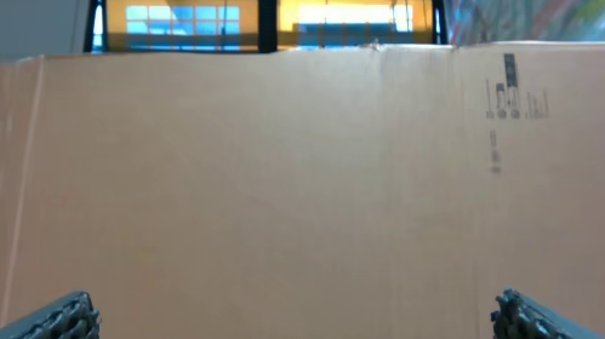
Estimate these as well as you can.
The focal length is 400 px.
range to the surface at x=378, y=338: 63.4 centimetres
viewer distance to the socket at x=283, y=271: not visible
